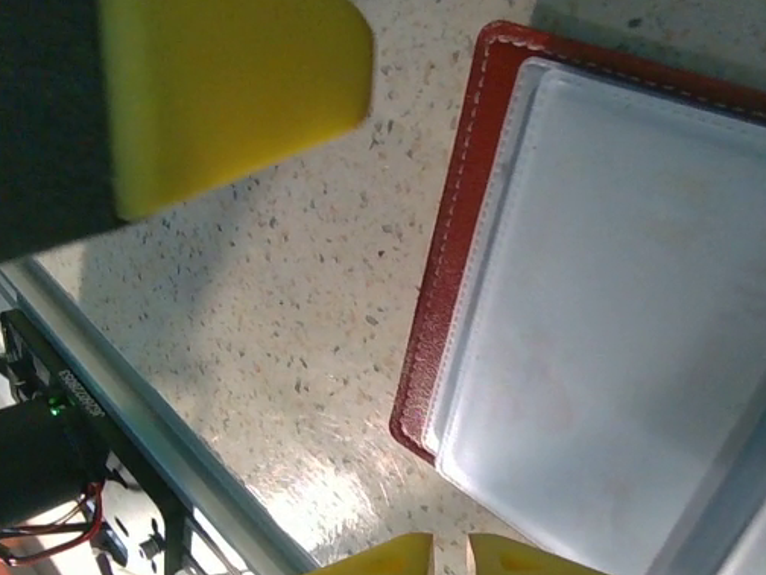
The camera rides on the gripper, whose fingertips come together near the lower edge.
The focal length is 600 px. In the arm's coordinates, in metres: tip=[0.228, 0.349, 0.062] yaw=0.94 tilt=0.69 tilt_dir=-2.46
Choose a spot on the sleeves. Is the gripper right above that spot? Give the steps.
Sleeves: at (639, 308)
Where the gripper would land: (575, 460)
Gap right in the image: about 0.012 m
Gap up in the image: about 0.035 m
Image right, in the arm's axes = (cos(yaw), sin(yaw)) = (cos(0.94), sin(0.94)) = (0.590, 0.808)
Image up, in the arm's axes = (-sin(yaw), cos(yaw)) = (-0.808, 0.590)
Move = gap right * image right + gap up * image up = 0.012 * (0.590, 0.808) + 0.035 * (-0.808, 0.590) = (-0.021, 0.030) m
Goal = tip + move = (0.228, 0.349) + (-0.021, 0.030) = (0.207, 0.379) m
Length of the move = sqrt((-0.021)^2 + 0.030^2) = 0.037 m
Lined up (within 0.02 m)? 0.037 >= 0.02, so no
